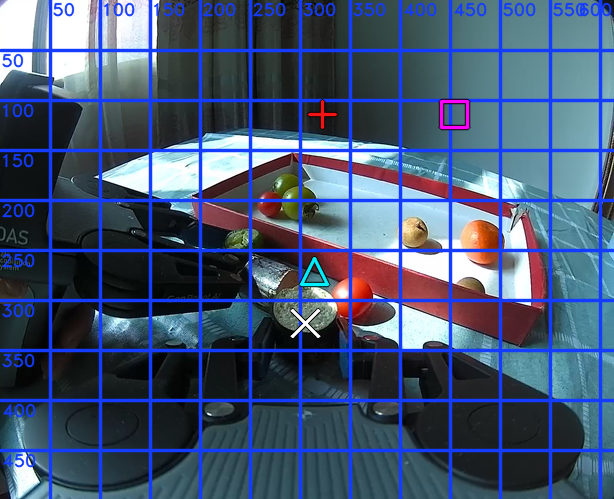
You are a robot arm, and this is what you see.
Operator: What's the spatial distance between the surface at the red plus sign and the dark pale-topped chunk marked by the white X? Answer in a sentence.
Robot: Going straight from the surface at the red plus sign to the dark pale-topped chunk marked by the white X covers 1370 mm.
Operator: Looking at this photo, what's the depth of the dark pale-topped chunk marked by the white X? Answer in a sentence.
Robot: The dark pale-topped chunk marked by the white X has a depth from the camera of 126 mm.
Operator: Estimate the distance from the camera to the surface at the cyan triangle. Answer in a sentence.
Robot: Relative to the camera, the surface at the cyan triangle sits at a depth of 223 mm.
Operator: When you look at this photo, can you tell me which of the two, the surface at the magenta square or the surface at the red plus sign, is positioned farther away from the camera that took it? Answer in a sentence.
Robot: For the surface at the magenta square versus the surface at the red plus sign, the deeper object is the surface at the red plus sign.
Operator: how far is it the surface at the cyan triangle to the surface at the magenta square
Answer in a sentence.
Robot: The surface at the magenta square lies at a distance from the surface at the cyan triangle of about 1041 mm.
